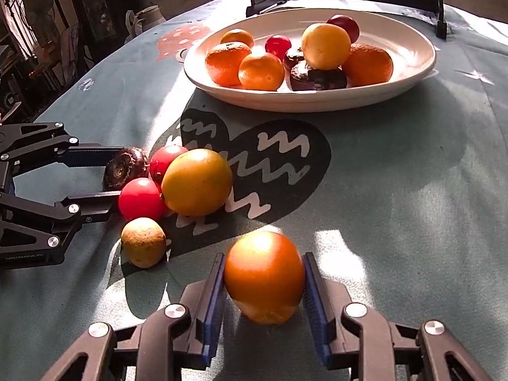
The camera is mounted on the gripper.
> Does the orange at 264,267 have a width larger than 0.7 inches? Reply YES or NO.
YES
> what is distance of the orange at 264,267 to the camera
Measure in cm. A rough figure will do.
~10 centimetres
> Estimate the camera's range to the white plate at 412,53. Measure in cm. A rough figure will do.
~22 centimetres
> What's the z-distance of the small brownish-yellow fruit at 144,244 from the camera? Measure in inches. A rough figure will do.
~5 inches
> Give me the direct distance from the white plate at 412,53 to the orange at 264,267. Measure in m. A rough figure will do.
~0.26 metres
